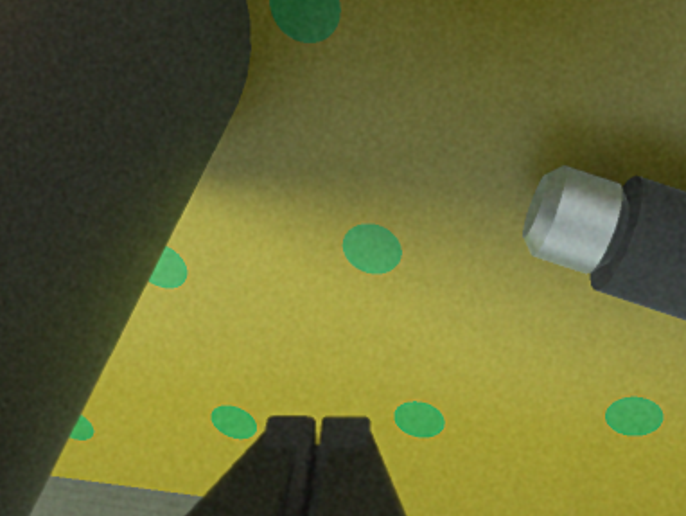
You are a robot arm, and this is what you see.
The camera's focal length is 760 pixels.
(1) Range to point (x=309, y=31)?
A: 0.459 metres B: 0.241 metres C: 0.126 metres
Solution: C
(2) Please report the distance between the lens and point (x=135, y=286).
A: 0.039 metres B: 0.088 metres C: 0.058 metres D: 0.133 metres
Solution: B
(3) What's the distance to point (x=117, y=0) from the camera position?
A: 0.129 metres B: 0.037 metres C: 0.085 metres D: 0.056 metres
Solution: C
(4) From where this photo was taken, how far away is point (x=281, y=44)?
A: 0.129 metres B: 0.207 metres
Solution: A
